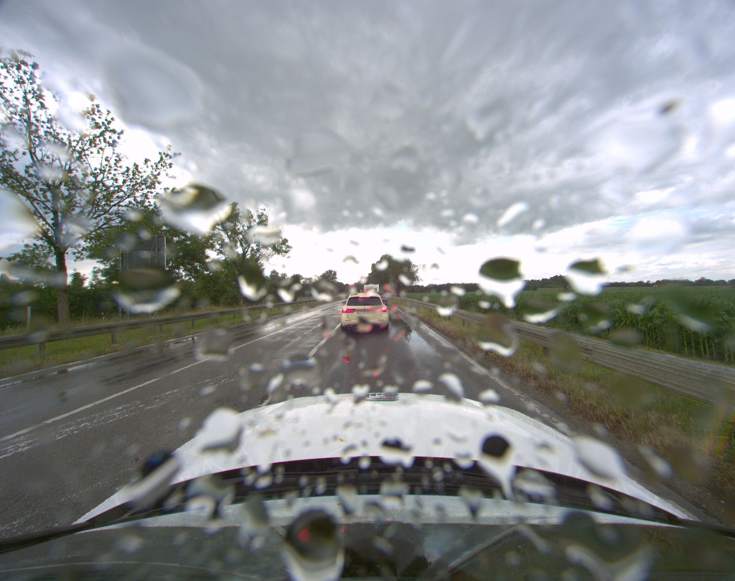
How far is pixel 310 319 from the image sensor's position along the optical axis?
16242 millimetres

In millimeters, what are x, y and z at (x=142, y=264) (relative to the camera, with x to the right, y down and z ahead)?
(-13296, -1405, 15911)

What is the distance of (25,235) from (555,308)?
2613 cm

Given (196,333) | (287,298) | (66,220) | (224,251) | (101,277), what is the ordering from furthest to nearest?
(287,298)
(101,277)
(224,251)
(66,220)
(196,333)

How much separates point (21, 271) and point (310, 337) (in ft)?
99.9

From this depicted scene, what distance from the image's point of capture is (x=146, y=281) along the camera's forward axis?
15981 millimetres

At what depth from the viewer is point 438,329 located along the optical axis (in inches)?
408

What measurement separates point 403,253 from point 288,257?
40.3 m

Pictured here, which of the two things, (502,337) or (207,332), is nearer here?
(502,337)

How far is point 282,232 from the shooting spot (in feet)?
105

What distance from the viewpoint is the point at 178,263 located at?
2964 cm

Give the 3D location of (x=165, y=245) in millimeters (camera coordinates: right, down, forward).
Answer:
(-12052, -2489, 15977)

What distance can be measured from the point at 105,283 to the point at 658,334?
152 feet

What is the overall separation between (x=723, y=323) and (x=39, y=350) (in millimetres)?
19389

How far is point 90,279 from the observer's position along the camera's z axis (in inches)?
1037

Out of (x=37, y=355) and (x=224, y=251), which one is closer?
(x=37, y=355)

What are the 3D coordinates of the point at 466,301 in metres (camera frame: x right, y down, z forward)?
(10.76, 1.44, 31.62)

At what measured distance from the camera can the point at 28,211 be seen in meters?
12.6

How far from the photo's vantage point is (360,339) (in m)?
9.26

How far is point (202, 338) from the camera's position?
1361 centimetres

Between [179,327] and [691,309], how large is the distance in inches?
835

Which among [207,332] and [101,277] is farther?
[101,277]

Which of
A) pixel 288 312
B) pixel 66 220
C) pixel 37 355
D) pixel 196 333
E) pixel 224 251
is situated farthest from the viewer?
pixel 224 251
